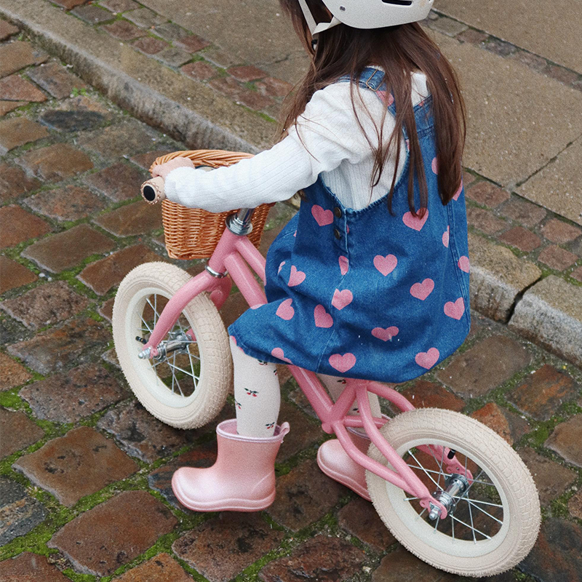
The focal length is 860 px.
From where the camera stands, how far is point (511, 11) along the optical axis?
496 centimetres

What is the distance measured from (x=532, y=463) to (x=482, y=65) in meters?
2.43

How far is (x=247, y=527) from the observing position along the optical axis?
98.1 inches

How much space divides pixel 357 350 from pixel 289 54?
281 centimetres

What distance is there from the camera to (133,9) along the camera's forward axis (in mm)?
4785

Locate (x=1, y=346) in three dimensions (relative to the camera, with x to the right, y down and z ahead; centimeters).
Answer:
(-101, 19, 296)

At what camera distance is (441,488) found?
8.07ft

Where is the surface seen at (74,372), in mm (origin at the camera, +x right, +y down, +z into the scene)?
(-739, 277, 2920)

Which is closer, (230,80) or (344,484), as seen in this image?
(344,484)

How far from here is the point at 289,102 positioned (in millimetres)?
2062

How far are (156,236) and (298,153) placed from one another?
1742mm

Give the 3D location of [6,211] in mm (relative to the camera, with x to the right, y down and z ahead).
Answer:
(-1176, -330, 3541)

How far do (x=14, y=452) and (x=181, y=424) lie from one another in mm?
510

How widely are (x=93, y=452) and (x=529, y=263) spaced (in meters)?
1.80

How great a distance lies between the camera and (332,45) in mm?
1940

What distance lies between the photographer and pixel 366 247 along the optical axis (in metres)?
2.00

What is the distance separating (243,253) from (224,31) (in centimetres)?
261

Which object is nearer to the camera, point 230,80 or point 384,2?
point 384,2

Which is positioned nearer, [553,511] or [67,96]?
[553,511]

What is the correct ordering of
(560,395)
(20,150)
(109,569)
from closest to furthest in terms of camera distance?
1. (109,569)
2. (560,395)
3. (20,150)

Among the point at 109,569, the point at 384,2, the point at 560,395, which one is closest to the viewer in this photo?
the point at 384,2

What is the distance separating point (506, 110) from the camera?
4.13 metres

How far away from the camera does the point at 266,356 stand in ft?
7.27
